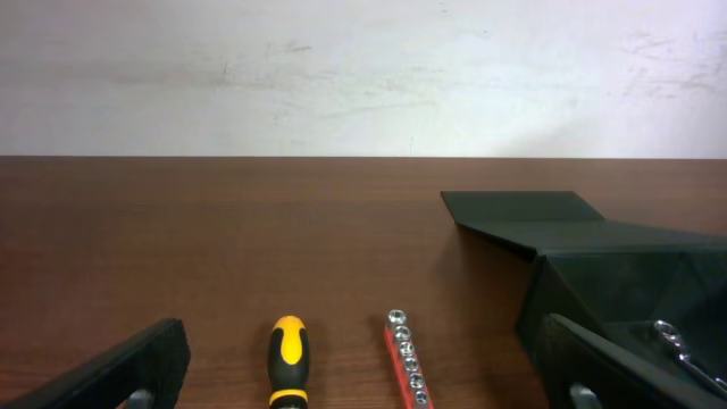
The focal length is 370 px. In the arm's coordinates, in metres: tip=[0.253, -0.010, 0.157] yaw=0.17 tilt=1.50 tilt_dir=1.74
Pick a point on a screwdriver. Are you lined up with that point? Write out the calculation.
Screwdriver: at (289, 352)
Going straight down, the gripper lands: below the image
Gap right in the image ≈ -0.045 m
Gap up in the image ≈ 0.102 m
Image right, in the arm's axes = (cos(yaw), sin(yaw)) = (cos(0.17), sin(0.17)) = (0.986, 0.169)
Image up, in the arm's axes = (-sin(yaw), cos(yaw)) = (-0.169, 0.986)
Move = gap right * image right + gap up * image up = -0.045 * (0.986, 0.169) + 0.102 * (-0.169, 0.986) = (-0.062, 0.093) m
Goal = tip + move = (0.253, -0.010) + (-0.062, 0.093) = (0.191, 0.083) m
Length of the move = sqrt((-0.062)^2 + 0.093^2) = 0.112 m
Lined up (within 0.02 m)? 0.112 >= 0.02, so no
